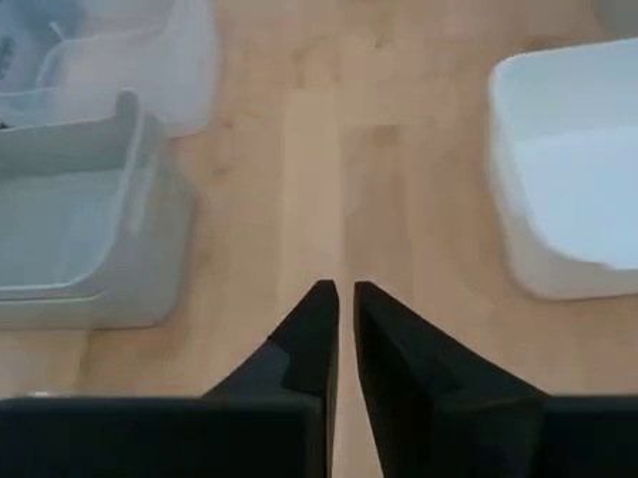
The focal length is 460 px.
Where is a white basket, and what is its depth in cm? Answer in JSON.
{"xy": [621, 124], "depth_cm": 32.7}
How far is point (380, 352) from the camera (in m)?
0.08
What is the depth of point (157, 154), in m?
0.30
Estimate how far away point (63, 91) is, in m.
0.42
